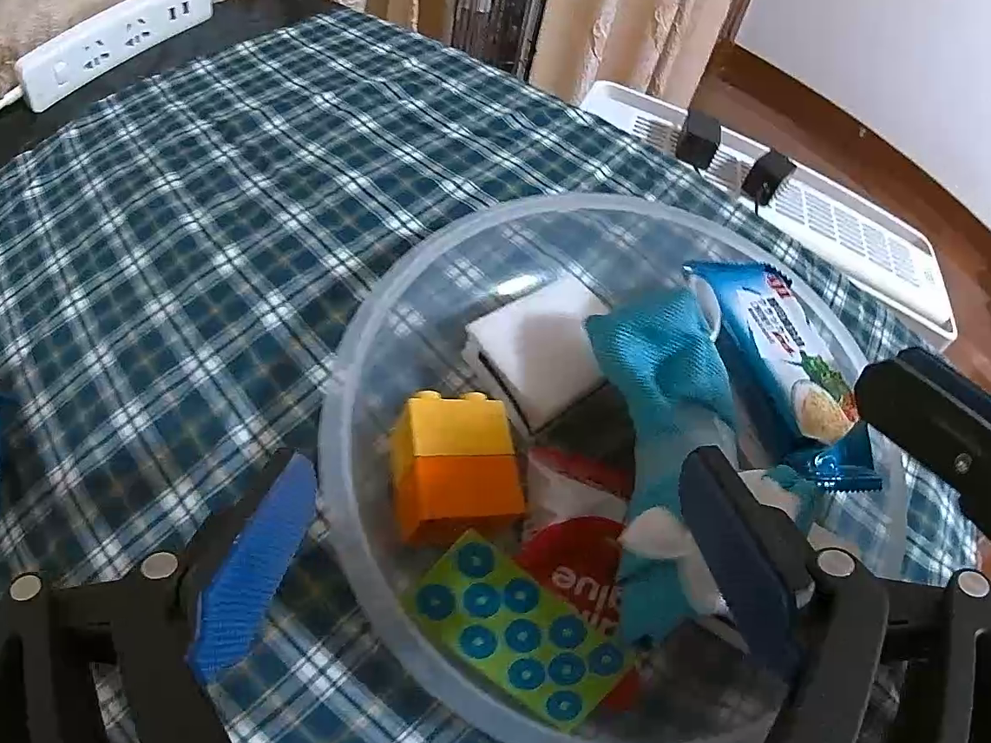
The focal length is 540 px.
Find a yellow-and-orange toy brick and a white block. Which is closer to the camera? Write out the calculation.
Yellow-and-orange toy brick: at (455, 462), depth ≈ 14.9 cm
White block: at (541, 345), depth ≈ 18.7 cm
Depths: 14.9 < 18.7
Answer: yellow-and-orange toy brick
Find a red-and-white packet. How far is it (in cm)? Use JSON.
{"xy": [576, 557], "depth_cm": 14.7}
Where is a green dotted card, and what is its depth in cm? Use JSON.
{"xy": [524, 627], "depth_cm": 12.0}
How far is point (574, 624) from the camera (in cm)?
12.1
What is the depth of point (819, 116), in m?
2.072
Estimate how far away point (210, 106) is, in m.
0.292
